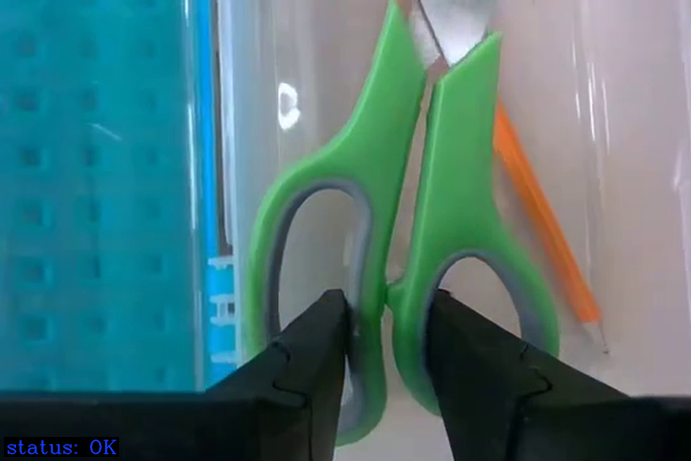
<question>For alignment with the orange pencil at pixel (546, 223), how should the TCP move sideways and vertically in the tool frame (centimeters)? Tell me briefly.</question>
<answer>5.3cm right and 1.2cm up in the end effector's frame.</answer>
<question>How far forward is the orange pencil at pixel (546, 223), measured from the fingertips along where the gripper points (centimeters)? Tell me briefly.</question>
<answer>Roughly 3.6cm ahead of the tips.</answer>
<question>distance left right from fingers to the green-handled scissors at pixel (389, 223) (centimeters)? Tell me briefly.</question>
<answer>0.2cm left, more or less.</answer>
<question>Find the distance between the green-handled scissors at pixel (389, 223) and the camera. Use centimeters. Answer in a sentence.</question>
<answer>The camera is 9.5cm from the green-handled scissors at pixel (389, 223).</answer>
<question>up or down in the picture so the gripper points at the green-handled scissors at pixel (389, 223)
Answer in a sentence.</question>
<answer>The gripper should go up.</answer>
